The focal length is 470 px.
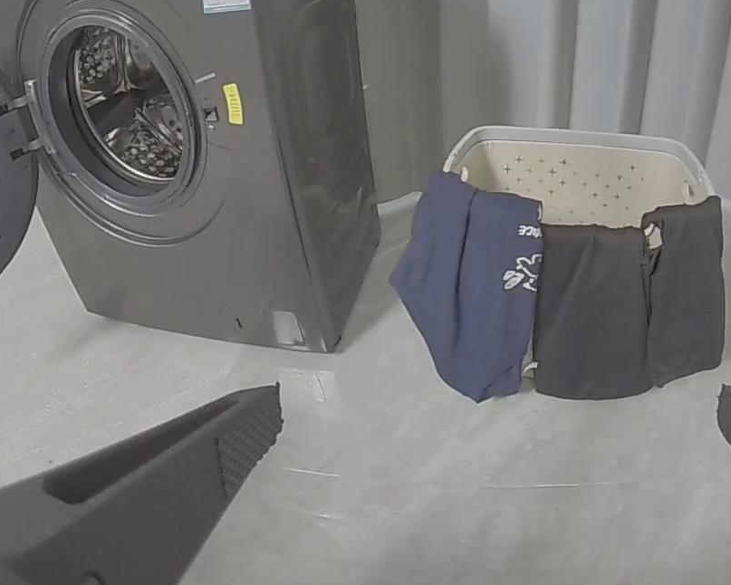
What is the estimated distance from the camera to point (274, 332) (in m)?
0.876

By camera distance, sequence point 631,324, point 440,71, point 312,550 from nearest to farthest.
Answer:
point 631,324 < point 312,550 < point 440,71

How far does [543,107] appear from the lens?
0.962 metres

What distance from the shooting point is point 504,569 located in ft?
1.865

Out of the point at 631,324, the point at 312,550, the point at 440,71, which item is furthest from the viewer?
the point at 440,71

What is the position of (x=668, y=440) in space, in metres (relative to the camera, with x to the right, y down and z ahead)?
(0.433, 0.250, 0.629)

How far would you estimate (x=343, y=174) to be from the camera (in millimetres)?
850

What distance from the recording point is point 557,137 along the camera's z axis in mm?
717

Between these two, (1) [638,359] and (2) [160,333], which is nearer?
(1) [638,359]

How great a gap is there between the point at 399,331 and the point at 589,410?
1.218 feet

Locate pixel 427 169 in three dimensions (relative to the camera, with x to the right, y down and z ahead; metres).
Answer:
(0.153, -0.311, 1.184)

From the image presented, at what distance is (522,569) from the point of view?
563 millimetres

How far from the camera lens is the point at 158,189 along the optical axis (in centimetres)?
75.2

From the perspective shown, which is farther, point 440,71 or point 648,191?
point 440,71

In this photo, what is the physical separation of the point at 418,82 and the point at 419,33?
12.1 centimetres

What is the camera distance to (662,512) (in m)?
0.558

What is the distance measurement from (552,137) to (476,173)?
146mm

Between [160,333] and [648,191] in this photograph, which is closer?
[648,191]

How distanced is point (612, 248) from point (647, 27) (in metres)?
0.681

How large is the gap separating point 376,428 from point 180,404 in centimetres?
35.1

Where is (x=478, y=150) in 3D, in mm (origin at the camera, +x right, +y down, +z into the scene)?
(187, -235, 755)

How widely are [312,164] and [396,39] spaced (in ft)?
1.626

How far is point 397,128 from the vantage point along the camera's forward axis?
1.133 metres
